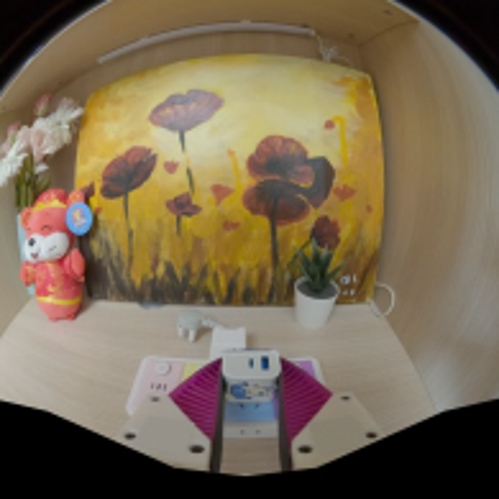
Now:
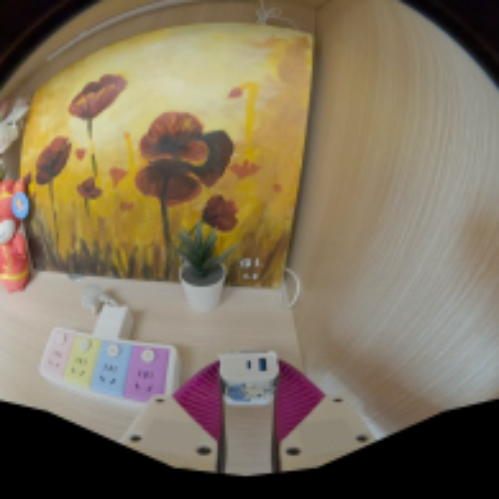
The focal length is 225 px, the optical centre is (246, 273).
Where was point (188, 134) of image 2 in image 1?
[294, 157]
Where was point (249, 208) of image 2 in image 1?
[349, 228]
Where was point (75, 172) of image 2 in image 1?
[163, 186]
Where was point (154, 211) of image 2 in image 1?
[263, 230]
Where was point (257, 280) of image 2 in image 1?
[353, 295]
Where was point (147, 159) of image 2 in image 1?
[255, 179]
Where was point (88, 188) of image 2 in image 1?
[182, 204]
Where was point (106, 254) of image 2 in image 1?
[199, 278]
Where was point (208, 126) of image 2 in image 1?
[312, 152]
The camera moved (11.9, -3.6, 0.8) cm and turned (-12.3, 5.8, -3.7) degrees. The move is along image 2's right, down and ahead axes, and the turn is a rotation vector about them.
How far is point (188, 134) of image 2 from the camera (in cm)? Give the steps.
Match in image 1: (294, 157)
Lens distortion: too large to triangulate
Depth ≈ 22.2 cm
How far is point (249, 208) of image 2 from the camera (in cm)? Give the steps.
Match in image 1: (349, 228)
Lens distortion: too large to triangulate
Depth ≈ 27.6 cm
